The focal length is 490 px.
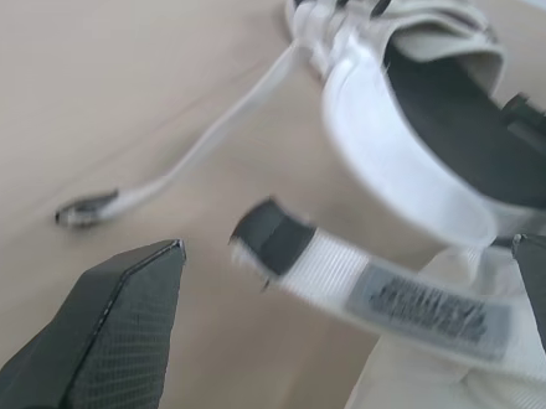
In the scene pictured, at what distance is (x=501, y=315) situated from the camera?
10.0 centimetres

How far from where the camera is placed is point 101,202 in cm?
19.9

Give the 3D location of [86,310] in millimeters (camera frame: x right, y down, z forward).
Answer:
(-26, 15, 68)

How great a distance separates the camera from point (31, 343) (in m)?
0.07

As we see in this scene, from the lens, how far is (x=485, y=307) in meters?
0.10

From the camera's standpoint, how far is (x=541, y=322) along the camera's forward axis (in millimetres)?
87

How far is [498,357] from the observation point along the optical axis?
0.09 meters

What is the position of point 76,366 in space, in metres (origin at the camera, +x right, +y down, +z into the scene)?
(-0.024, 0.020, 0.059)

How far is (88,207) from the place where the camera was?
19.8 cm

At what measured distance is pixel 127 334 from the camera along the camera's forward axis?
71 millimetres

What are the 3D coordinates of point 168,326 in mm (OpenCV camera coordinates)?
(-19, 23, 91)

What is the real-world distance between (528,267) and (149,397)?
0.07 m

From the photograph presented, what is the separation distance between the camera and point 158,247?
3.70 inches
